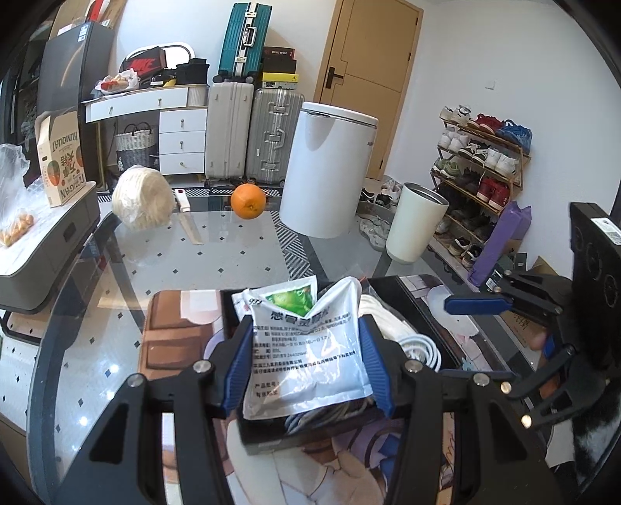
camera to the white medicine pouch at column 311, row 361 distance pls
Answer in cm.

11.1

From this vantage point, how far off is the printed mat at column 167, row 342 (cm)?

19.8

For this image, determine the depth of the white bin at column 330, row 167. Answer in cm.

35.0

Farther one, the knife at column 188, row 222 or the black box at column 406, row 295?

knife

